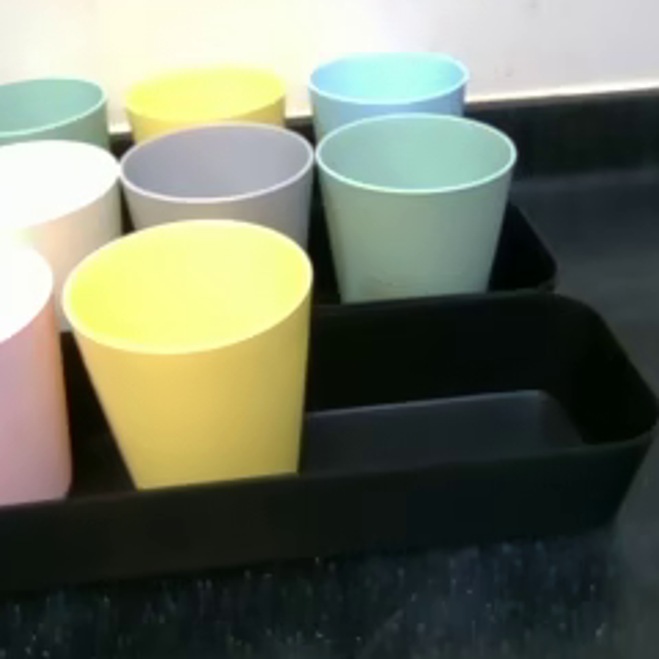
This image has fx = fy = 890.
Should a gripper that must stay clear of the teal cup at (413, 166) avoid moving left from the yellow cup at (188, 297), as seen by the camera? no
Which way must the camera pan, right or left, for the yellow cup at (188, 297) to leave the frame without ever passing the middle? right
